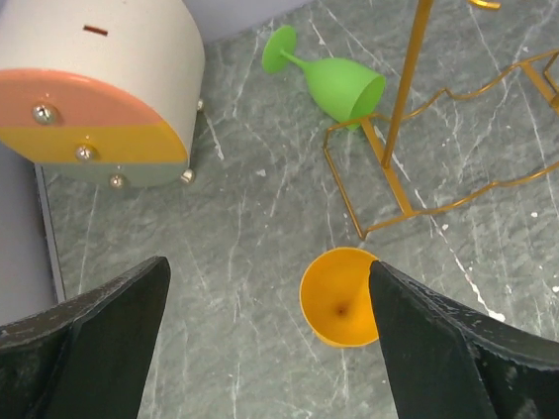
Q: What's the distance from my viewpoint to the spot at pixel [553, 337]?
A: I'd say 0.444 m.
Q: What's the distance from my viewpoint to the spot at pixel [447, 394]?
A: I'd say 0.084 m.
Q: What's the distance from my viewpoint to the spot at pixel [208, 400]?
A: I'd say 0.463 m.
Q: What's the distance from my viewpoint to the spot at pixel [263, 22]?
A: I'd say 0.671 m.
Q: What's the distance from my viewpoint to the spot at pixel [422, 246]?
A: I'd say 0.500 m.
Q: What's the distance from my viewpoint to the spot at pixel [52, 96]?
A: I'd say 0.370 m.
